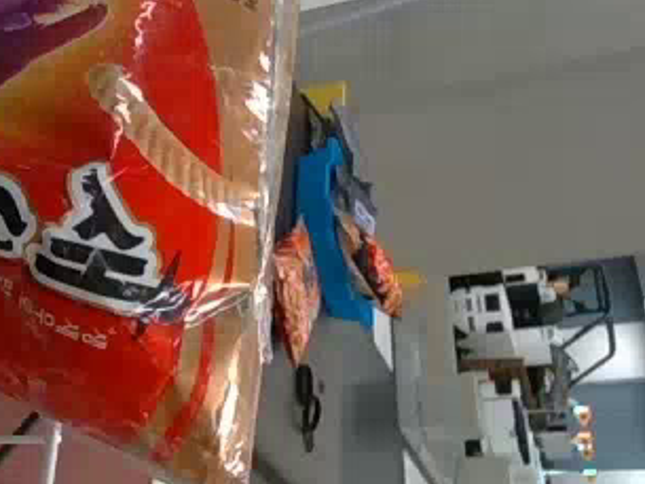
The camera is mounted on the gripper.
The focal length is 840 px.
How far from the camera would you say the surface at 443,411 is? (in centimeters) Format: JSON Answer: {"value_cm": 590}
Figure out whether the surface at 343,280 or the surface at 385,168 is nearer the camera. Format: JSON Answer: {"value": "surface at 343,280"}
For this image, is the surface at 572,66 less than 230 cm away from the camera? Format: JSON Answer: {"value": true}
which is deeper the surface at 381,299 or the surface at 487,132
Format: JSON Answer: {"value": "surface at 487,132"}
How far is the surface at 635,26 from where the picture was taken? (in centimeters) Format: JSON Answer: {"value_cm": 168}
